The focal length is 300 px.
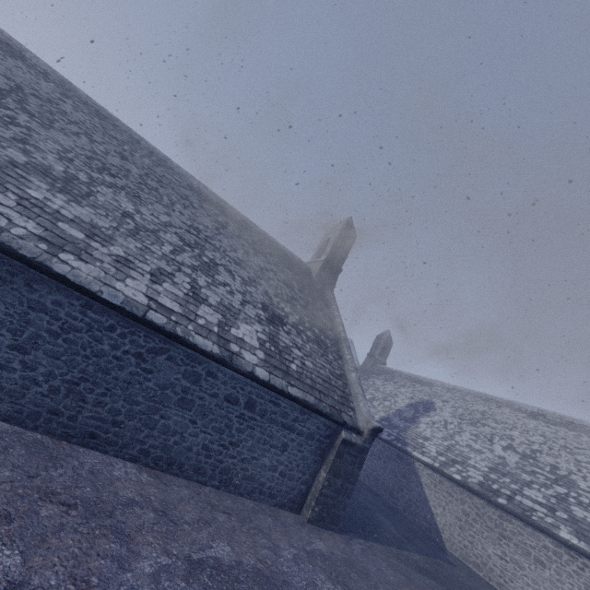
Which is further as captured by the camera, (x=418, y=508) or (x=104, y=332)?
(x=418, y=508)

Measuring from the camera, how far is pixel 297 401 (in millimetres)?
8406

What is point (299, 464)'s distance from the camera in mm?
8586

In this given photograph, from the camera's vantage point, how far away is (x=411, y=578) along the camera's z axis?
8.38m

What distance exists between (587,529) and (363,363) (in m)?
21.1

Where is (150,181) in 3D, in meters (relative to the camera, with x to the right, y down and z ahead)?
(-5.23, -4.13, 10.70)

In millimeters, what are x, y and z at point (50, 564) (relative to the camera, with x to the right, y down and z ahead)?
(-2893, 3187, 3486)

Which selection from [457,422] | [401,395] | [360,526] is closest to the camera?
[360,526]

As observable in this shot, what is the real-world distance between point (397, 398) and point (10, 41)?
28233 millimetres

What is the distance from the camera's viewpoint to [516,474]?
46.1ft

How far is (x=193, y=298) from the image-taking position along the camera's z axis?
812 centimetres

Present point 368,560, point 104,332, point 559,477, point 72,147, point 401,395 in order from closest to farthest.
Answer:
point 104,332
point 368,560
point 72,147
point 559,477
point 401,395

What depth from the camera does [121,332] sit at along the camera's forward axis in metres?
6.53

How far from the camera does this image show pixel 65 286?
20.0 ft

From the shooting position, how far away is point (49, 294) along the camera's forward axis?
5.95 meters

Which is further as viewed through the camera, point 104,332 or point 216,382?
point 216,382

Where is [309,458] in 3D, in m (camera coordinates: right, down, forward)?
(0.42, 4.85, 8.75)

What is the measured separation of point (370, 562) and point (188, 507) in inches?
214

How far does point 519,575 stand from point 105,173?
20.5 metres

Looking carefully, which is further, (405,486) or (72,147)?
(405,486)

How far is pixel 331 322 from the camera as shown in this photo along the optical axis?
13.4 m

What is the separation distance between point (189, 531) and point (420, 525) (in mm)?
14357

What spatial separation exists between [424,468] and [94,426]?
53.5 feet
